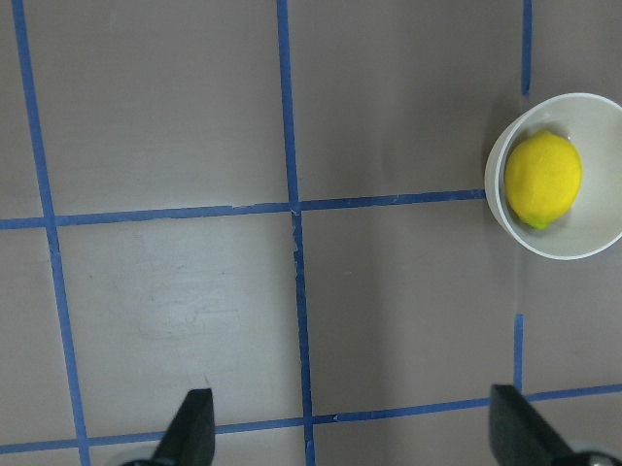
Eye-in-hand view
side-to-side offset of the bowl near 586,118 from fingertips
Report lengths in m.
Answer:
Best guess: 0.245m right.
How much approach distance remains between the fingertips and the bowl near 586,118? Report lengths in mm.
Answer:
286mm along the approach axis.
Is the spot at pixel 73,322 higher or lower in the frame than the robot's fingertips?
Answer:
In the frame, the spot at pixel 73,322 appears higher than the robot's fingertips.
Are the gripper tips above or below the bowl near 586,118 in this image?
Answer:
In the image, the gripper tips are below the bowl near 586,118.
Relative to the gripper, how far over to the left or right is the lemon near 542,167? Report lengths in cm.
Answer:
From here, 19.6cm right.
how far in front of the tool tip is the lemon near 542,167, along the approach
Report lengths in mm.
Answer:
Roughly 266mm ahead of the tips.
